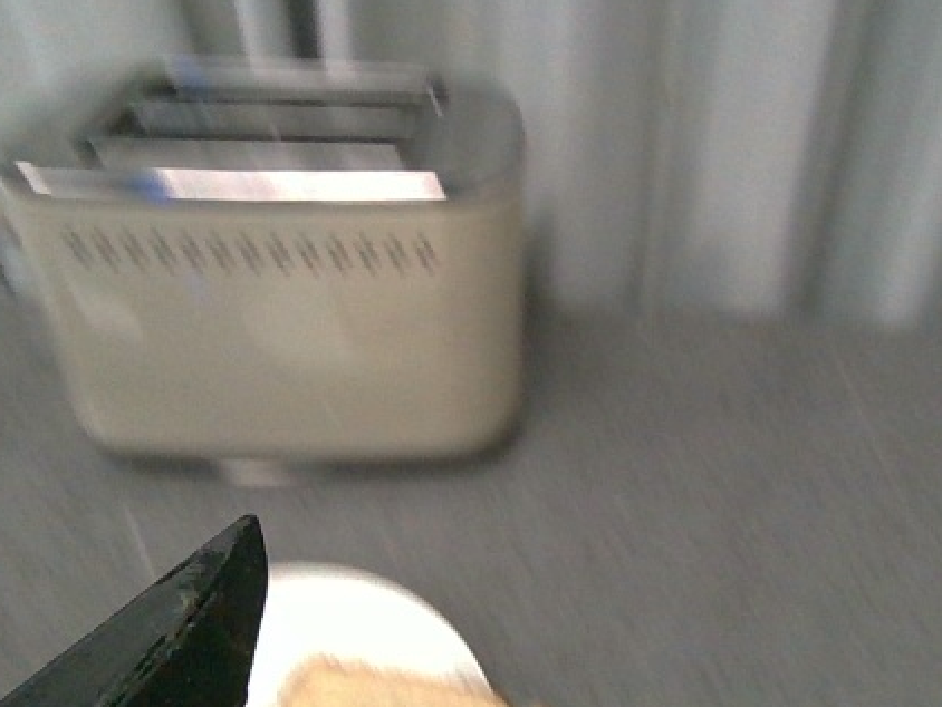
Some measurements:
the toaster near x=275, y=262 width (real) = 23.4cm
